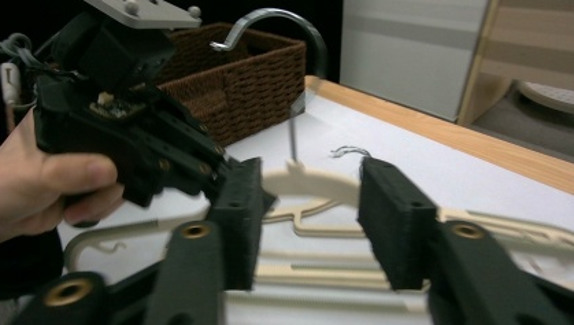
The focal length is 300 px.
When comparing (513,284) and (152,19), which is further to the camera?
(152,19)

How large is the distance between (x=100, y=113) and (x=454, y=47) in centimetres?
149.6

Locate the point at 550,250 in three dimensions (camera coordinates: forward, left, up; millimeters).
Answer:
(271, -240, -80)

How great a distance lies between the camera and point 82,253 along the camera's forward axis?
31.4 centimetres

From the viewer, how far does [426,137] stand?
1.531 feet

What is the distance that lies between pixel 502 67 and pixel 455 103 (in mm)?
234

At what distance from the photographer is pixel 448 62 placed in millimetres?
1348

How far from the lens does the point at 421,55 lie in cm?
142.7

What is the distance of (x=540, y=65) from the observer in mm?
1126

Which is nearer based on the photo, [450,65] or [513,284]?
[513,284]

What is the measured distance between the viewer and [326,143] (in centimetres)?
44.3

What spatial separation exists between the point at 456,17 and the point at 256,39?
1109 millimetres

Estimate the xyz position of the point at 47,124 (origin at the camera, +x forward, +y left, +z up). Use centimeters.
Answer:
(14.4, 11.7, 1.9)

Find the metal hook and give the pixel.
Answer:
[292,14]

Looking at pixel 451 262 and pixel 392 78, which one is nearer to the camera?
pixel 451 262

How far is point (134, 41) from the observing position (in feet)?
0.530

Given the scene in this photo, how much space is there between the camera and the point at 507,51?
118.6 centimetres

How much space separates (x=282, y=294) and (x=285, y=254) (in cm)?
4.2
